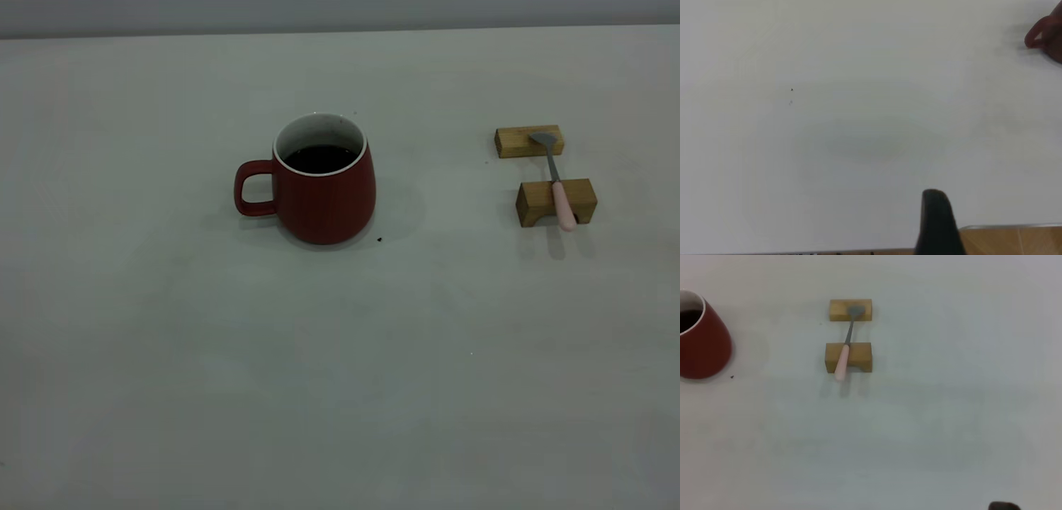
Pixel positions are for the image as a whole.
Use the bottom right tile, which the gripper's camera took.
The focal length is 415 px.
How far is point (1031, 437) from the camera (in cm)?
51.4
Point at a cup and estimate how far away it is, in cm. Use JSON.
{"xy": [693, 338], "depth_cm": 49.8}
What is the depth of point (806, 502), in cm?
47.9
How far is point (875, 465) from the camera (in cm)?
49.9
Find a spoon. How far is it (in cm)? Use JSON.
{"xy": [845, 345], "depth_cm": 54.7}
